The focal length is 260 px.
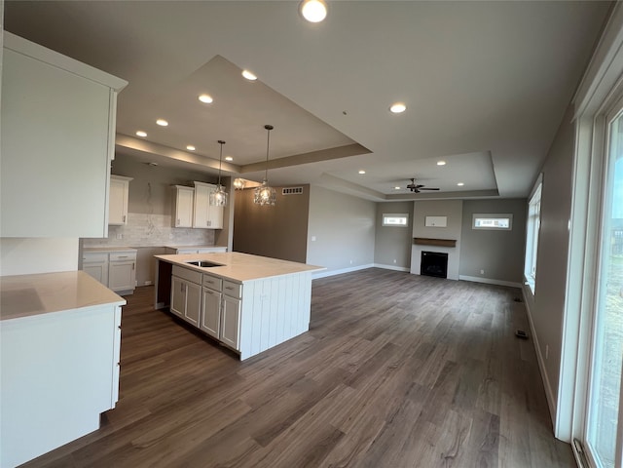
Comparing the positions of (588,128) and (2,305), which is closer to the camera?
(2,305)

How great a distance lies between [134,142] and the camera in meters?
4.25

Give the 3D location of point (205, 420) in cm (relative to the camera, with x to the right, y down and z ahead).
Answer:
(-76, 135, 187)

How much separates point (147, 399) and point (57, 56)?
2415mm

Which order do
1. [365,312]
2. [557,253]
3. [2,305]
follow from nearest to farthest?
[2,305] → [557,253] → [365,312]

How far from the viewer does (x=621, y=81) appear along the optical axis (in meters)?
1.41

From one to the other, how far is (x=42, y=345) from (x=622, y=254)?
338 centimetres

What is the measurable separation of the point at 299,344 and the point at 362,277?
4895 millimetres

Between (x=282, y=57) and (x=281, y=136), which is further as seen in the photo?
(x=281, y=136)

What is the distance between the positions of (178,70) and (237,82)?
52 cm

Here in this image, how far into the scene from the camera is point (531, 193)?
5.93m

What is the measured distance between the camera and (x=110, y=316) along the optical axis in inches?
68.0

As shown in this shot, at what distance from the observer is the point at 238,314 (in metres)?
2.65

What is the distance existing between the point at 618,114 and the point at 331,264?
21.3 feet

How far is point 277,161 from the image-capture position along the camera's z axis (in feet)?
16.7

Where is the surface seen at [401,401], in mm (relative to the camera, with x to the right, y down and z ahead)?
(769, 1425, 2207)

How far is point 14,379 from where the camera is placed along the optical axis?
4.65ft

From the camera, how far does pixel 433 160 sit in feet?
15.1

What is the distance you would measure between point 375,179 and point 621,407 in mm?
5745

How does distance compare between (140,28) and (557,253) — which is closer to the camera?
(140,28)

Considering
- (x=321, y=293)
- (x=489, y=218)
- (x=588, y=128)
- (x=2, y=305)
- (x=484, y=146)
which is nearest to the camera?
(x=2, y=305)

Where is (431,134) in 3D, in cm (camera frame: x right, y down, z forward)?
(139, -115, 298)

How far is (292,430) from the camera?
182cm
